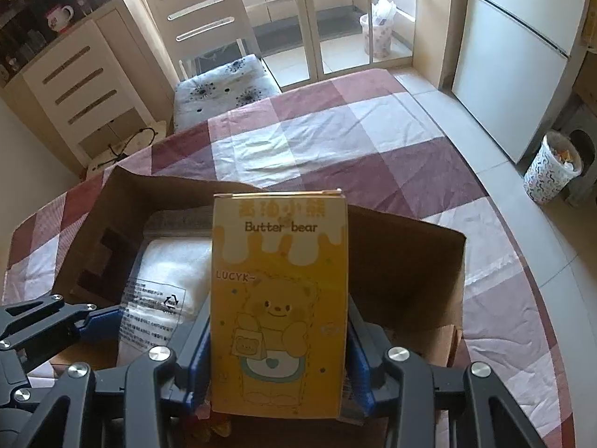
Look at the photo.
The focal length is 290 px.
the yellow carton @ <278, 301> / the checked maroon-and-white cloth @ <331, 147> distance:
12.1 in
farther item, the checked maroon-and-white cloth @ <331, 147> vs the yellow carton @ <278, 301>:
The checked maroon-and-white cloth
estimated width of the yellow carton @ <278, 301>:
1.8 in
